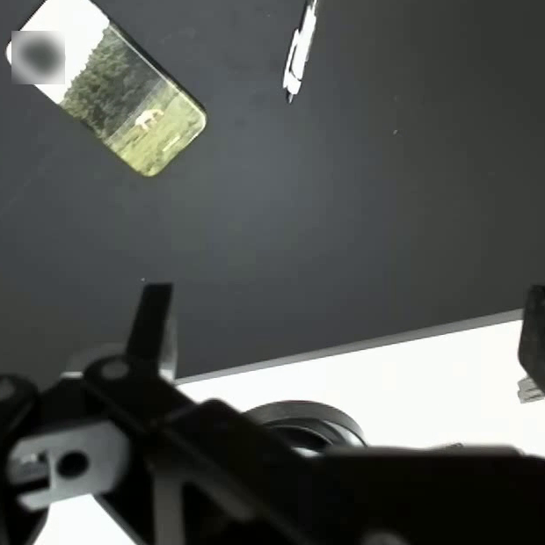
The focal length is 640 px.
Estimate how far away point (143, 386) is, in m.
0.111
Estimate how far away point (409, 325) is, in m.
0.656
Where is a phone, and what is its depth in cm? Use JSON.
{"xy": [73, 55], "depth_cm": 48.1}
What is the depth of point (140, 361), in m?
0.120
